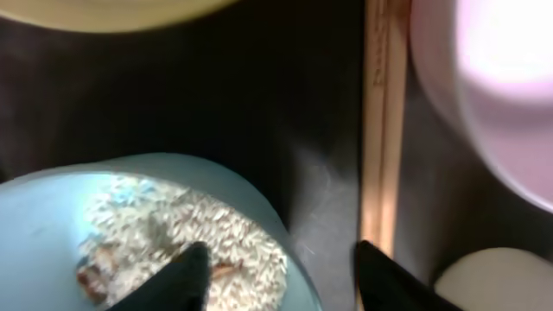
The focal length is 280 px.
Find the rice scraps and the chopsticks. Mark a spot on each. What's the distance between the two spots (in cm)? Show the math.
Rice scraps: at (173, 229), depth ≈ 12.2 cm
Chopsticks: at (379, 130), depth ≈ 11.4 cm
Offset in the image plane ≈ 9.7 cm
Depth offset = 12.2 - 11.4 = 0.8 cm
Distance = √(offset in the image plane² + depth offset²) = √(9.7² + 0.8²) = 9.7 cm
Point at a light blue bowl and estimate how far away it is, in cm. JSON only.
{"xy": [52, 215], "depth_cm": 10.4}
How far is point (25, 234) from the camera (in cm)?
9.8
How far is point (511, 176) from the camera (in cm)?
7.0
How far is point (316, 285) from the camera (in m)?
0.140
